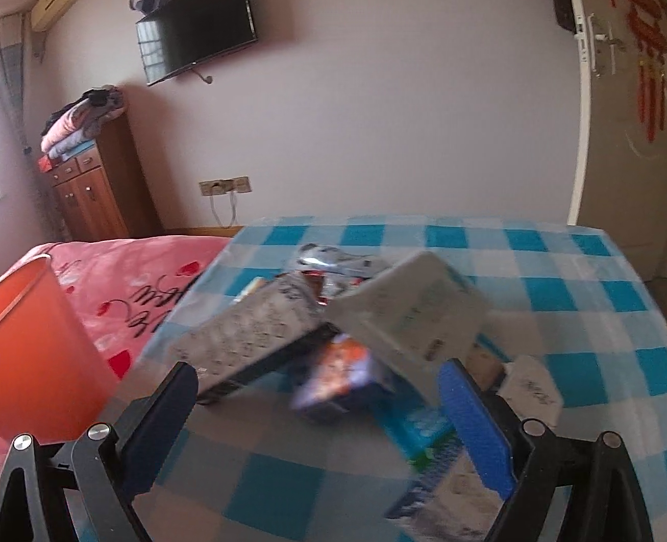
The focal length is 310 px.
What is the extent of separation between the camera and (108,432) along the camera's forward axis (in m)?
0.06

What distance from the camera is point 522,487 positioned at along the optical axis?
0.153 ft

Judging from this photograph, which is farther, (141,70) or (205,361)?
(141,70)

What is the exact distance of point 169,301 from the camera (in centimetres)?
54.0

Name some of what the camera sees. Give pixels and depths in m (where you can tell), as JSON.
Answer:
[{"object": "bucket", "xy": [28, 349]}, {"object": "foil wrapper", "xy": [329, 262], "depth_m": 0.326}, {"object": "grey printed carton", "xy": [247, 334], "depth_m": 0.224}, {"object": "blue carton", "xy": [421, 425], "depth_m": 0.178}, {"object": "white box", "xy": [411, 308], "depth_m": 0.206}, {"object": "small blue-and-orange carton", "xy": [344, 379], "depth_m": 0.185}]

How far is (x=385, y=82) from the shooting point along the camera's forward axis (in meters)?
1.14

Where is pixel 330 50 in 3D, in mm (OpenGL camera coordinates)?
(-4, 941, -1104)

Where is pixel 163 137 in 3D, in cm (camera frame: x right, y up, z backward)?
(-100.6, 81.0, -155.7)

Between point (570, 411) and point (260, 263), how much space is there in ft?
1.24

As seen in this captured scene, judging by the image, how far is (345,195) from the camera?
1.51m

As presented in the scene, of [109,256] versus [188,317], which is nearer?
[188,317]

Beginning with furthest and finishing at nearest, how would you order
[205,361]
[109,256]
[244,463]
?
[109,256] → [205,361] → [244,463]

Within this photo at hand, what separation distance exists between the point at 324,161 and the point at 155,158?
1.12m

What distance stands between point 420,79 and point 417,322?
1.25 m

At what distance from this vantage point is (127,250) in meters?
0.74

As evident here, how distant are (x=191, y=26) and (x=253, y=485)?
170.3 centimetres

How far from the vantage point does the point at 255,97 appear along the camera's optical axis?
131.5 centimetres

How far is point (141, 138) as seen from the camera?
62.77 inches
